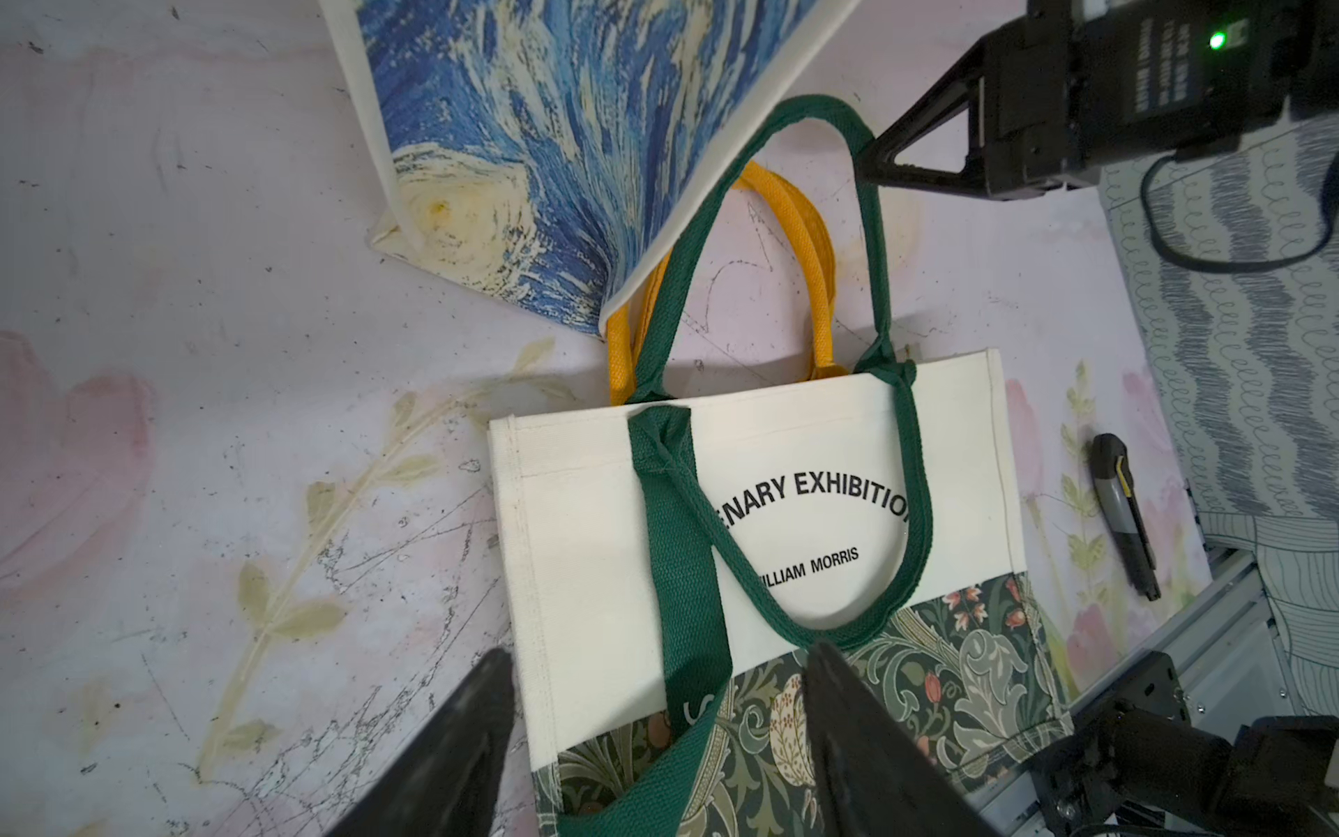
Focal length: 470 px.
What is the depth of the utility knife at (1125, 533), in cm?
42.2
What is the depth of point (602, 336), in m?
0.287
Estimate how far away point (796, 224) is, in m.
0.326
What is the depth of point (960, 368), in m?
0.333
